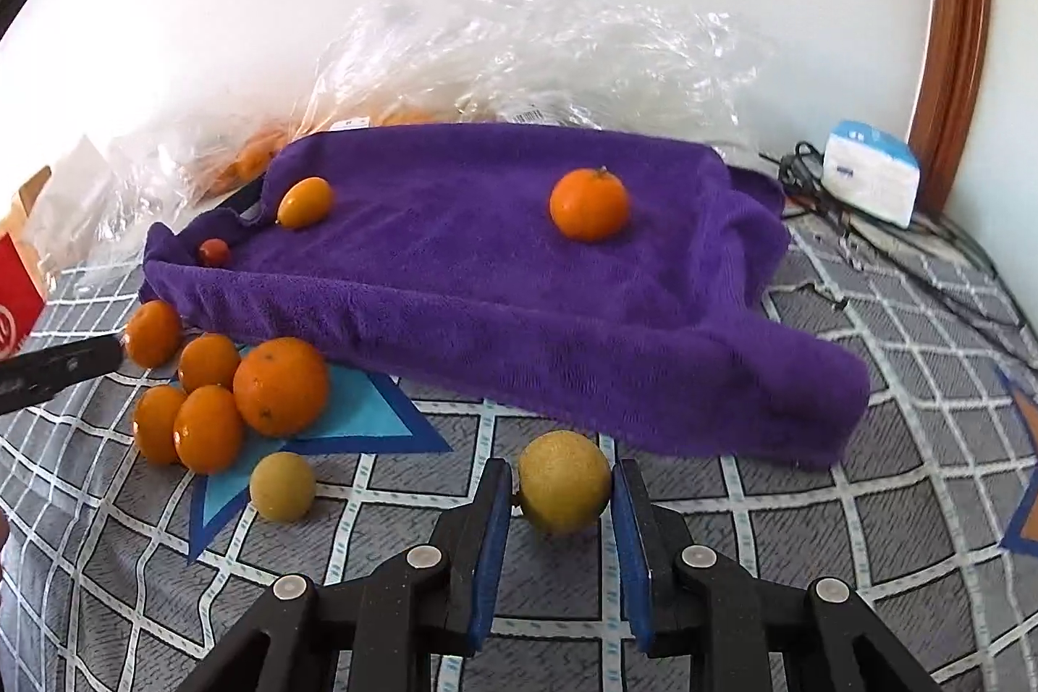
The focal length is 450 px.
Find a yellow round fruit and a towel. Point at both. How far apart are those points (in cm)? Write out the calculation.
Yellow round fruit: at (564, 482), depth ≈ 10.6 cm
Towel: at (517, 287), depth ≈ 20.6 cm
Gap in the image plane ≈ 6.7 cm
Depth gap = 20.6 - 10.6 = 10.0 cm
Total distance = √(gap in the image plane² + depth gap²) = √(6.7² + 10.0²) = 12.0 cm
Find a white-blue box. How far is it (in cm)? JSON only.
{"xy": [871, 171], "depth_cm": 27.8}
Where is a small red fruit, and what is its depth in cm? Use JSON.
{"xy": [214, 250], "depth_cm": 21.5}
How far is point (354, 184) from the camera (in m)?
0.300
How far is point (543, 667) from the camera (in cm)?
9.9
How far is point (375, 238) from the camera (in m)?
0.240
